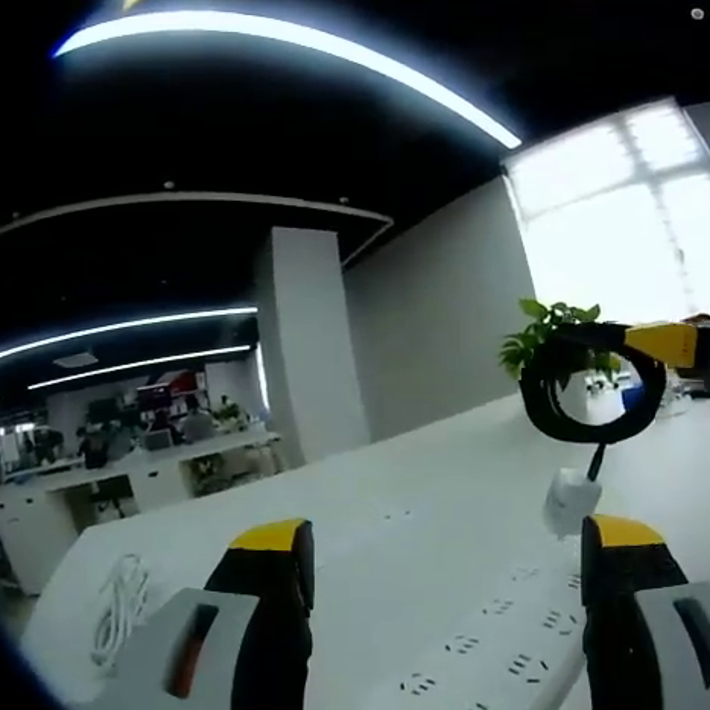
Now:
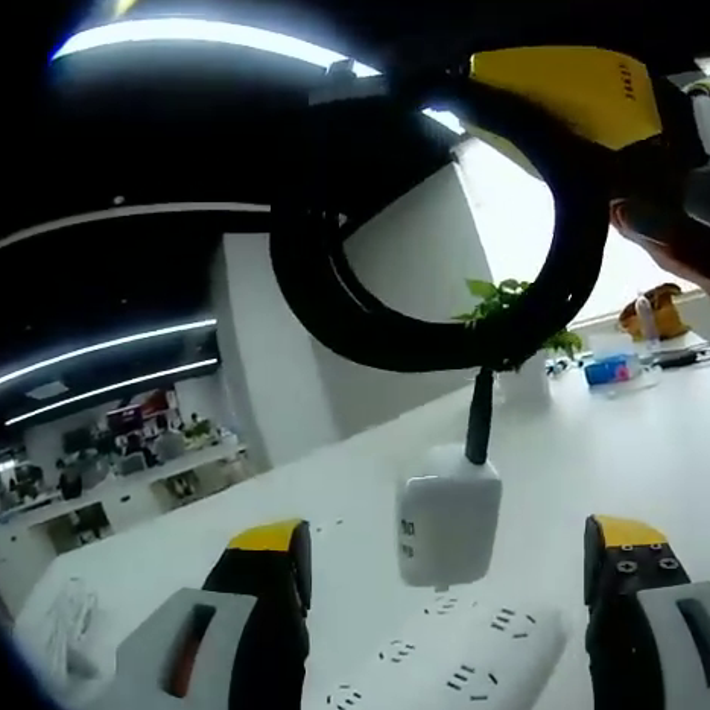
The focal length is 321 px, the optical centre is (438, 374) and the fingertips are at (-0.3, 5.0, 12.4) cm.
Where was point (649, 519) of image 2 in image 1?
[649, 520]
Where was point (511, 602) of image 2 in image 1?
[558, 605]
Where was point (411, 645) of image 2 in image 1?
[474, 639]
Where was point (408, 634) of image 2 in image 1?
[471, 630]
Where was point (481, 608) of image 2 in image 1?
[533, 610]
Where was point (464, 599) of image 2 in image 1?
[518, 602]
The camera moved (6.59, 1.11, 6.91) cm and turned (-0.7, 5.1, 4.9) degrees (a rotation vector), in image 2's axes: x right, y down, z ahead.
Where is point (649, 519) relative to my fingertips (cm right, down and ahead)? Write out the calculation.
Same point in image 1: (649, 520)
Lens distortion: too large to triangulate
Estimated depth: about 20.8 cm
Right of the camera: about 17.9 cm
Down from the camera: about 12.2 cm
From the fingertips = (right, down, depth) - fingertips = (17.9, 12.2, 20.8) - (-0.3, 5.0, 12.4) = (18.2, 7.2, 8.4) cm
Is that point where the fingertips would close? no
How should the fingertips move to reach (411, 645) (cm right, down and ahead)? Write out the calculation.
Same point in image 1: (474, 639)
Lens distortion: too large to triangulate
Estimated depth: about 15.3 cm
Right of the camera: about -1.8 cm
Down from the camera: about 17.6 cm
From the fingertips = (right, down, depth) - fingertips = (-1.8, 17.6, 15.3) - (-0.3, 5.0, 12.4) = (-1.5, 12.6, 2.9) cm
Is that point where the fingertips would close? no
